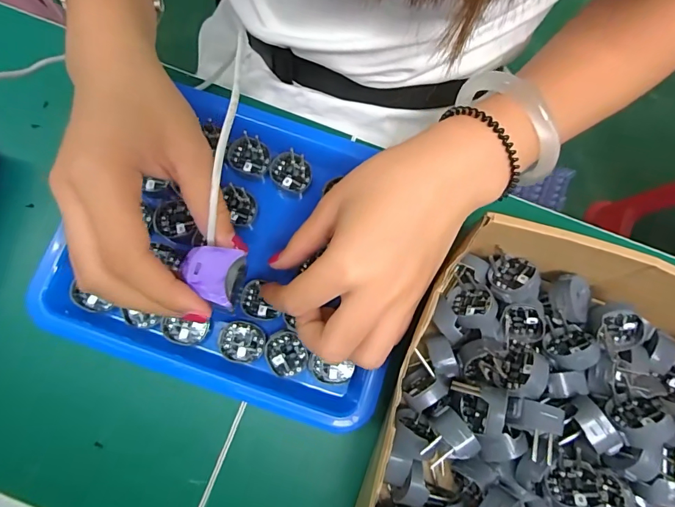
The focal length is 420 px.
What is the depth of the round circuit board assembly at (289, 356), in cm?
26.4
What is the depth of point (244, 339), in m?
0.262
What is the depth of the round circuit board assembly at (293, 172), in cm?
28.7
